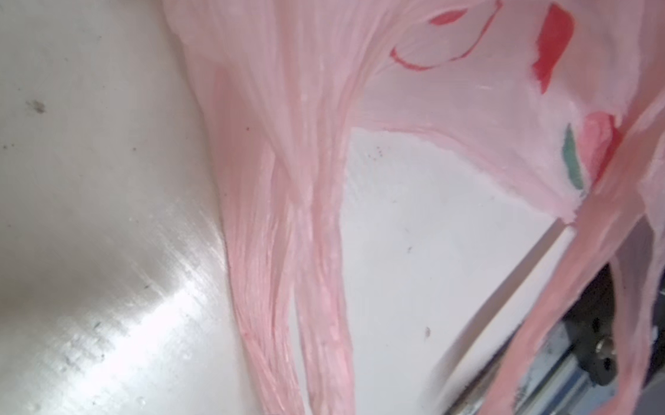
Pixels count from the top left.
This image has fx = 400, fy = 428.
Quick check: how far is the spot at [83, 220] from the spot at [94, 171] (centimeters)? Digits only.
1.4

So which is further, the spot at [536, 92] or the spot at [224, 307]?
spot at [536, 92]

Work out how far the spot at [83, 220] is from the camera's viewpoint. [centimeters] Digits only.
10.2

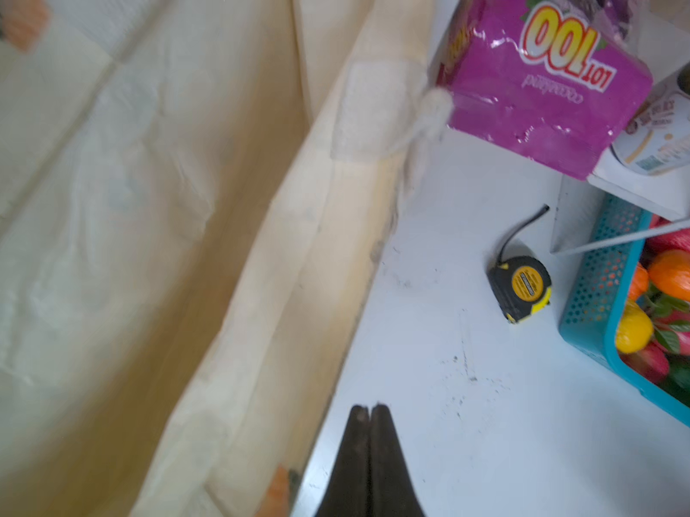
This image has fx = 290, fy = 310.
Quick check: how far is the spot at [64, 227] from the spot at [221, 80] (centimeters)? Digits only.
9.2

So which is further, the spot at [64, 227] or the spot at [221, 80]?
spot at [221, 80]

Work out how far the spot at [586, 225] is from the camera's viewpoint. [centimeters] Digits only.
40.5

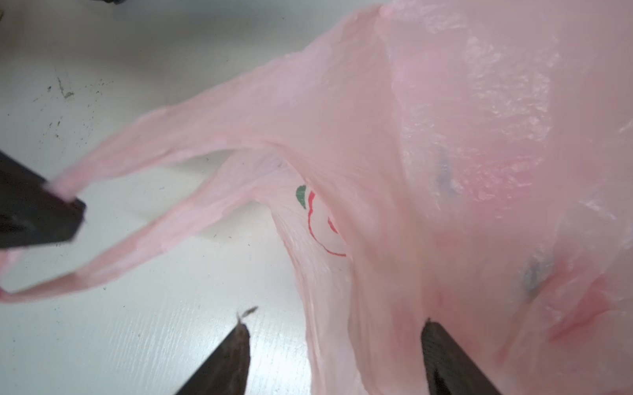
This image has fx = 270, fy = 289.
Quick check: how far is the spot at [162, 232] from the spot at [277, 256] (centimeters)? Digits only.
10.9

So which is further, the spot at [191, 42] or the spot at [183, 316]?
spot at [191, 42]

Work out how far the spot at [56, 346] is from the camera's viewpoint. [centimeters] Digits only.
24.7

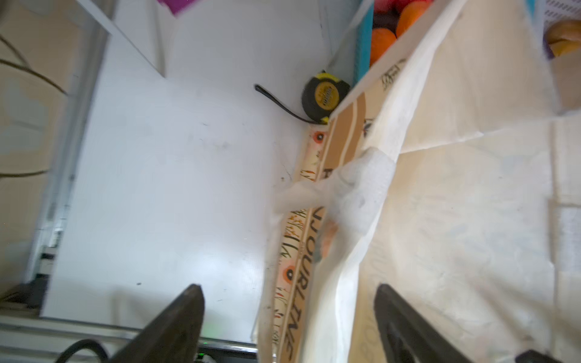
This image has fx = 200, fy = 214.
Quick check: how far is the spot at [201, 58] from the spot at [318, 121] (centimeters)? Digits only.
21.6

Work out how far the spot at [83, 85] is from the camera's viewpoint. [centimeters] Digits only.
32.3

